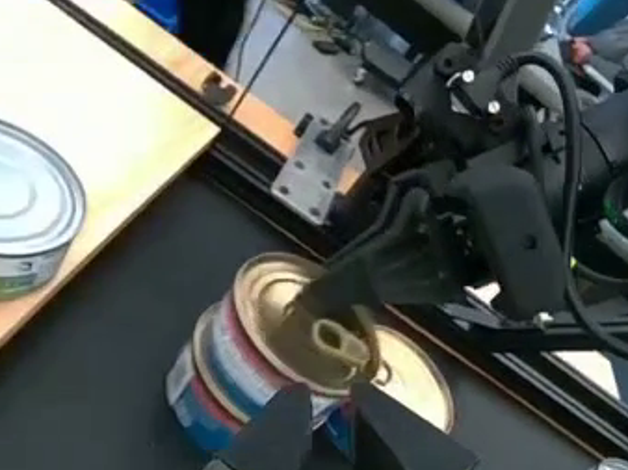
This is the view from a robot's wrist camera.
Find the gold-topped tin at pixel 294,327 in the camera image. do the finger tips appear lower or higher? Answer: lower
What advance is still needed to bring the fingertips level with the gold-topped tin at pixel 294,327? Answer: approximately 16.5 centimetres
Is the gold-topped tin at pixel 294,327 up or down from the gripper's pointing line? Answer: down
